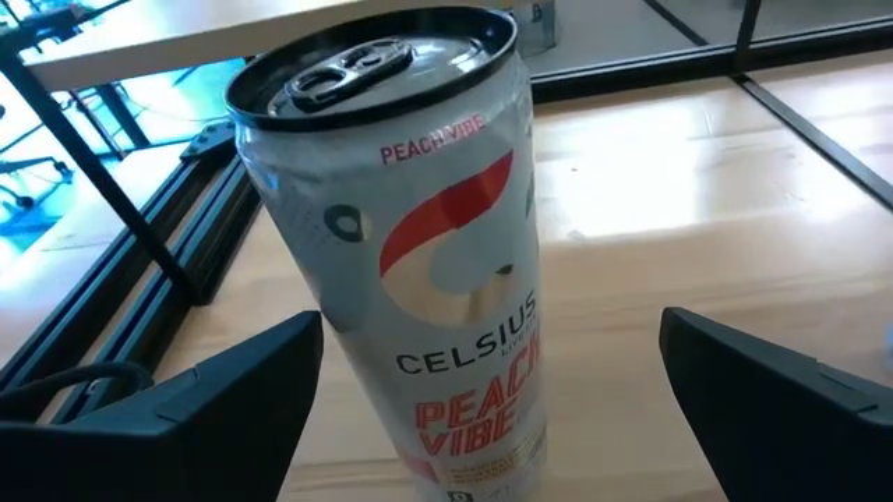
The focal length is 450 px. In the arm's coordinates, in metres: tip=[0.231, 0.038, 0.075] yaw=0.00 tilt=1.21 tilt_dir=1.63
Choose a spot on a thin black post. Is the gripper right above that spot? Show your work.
Thin black post: at (116, 200)
Going straight down, the gripper lands at: (491, 333)
Offset right in the image ≈ -0.178 m
Offset up in the image ≈ 0.113 m
Image right, in the arm's axes = (cos(yaw), sin(yaw)) = (cos(0.00), sin(0.00)) = (1.000, 0.000)
Image up, in the arm's axes = (-sin(yaw), cos(yaw)) = (0.000, 1.000)
Move = offset right · image right + offset up · image up = -0.178 · (1.000, 0.000) + 0.113 · (0.000, 1.000) = (-0.178, 0.113) m
New position = tip + move = (0.231, 0.038) + (-0.178, 0.113) = (0.053, 0.151) m
Length of the move = √((-0.178)² + 0.113²) = 0.211 m
Lined up (within 0.02 m)? 0.211 ≥ 0.02, so no
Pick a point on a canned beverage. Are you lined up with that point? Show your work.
Canned beverage: at (383, 112)
Going straight down, the gripper lands at: (491, 333)
Offset right in the image ≈ -0.011 m
Offset up in the image ≈ -0.004 m
Image right, in the arm's axes = (cos(yaw), sin(yaw)) = (cos(0.00), sin(0.00)) = (1.000, 0.000)
Image up, in the arm's axes = (-sin(yaw), cos(yaw)) = (0.000, 1.000)
Move = offset right · image right + offset up · image up = -0.011 · (1.000, 0.000) + (-0.004) · (0.000, 1.000) = (-0.011, -0.004) m
New position = tip + move = (0.231, 0.038) + (-0.011, -0.004) = (0.220, 0.034) m
Length of the move = √((-0.011)² + (-0.004)²) = 0.012 m
Lined up (within 0.02 m)? 0.012 < 0.02, so yes
